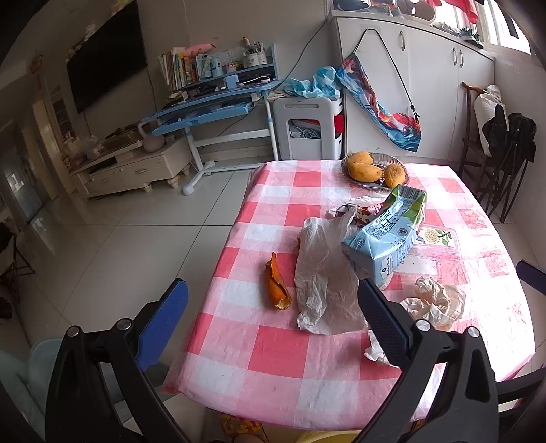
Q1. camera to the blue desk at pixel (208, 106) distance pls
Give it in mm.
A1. 963 mm

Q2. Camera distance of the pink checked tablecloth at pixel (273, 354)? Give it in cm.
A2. 18.7 cm

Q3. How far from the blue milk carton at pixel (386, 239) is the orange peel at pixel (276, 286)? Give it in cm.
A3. 13.0 cm

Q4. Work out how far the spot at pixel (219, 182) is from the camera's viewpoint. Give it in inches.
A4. 54.6 in

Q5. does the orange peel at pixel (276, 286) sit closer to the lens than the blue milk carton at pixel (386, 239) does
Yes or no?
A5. no

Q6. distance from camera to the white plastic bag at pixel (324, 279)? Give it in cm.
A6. 21.8 cm

